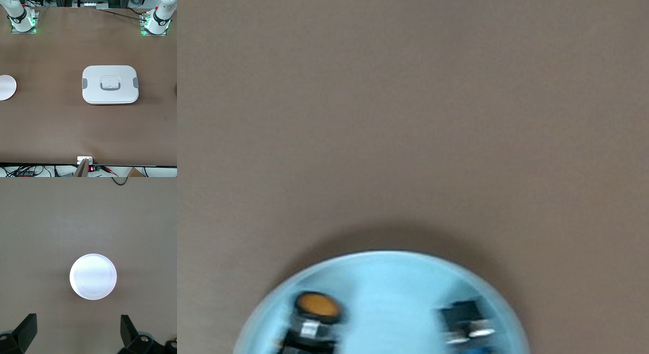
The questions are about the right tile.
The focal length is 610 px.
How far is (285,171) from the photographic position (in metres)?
0.360

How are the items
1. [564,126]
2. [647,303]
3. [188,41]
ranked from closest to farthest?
[188,41] → [564,126] → [647,303]

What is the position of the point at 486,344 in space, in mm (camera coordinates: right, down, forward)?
(44, 101, 355)

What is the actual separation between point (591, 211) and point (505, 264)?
0.213ft

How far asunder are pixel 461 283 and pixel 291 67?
0.161 metres

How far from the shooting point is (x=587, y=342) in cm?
39.9

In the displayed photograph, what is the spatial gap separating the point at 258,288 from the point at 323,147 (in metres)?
0.098

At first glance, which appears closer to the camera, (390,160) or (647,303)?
(390,160)

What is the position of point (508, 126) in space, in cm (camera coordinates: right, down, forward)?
(5.7, -2.9, 36.2)

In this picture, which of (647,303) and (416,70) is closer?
(416,70)

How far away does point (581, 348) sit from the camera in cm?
40.1

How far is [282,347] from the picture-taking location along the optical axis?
1.172 ft

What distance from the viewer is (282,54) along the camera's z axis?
34.6 cm

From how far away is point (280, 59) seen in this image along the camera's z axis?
0.347 metres

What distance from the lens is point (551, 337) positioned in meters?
0.397

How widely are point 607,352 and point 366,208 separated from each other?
196mm

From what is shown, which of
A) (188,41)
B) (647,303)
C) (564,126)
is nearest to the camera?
(188,41)

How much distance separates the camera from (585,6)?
350 mm

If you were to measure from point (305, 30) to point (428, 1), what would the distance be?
2.70 inches

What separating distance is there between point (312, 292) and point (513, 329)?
0.424ft

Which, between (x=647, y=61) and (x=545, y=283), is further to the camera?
(x=545, y=283)

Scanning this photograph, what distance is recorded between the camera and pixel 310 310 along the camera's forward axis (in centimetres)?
35.2

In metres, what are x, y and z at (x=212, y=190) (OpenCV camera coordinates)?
(-0.116, 0.009, 0.361)
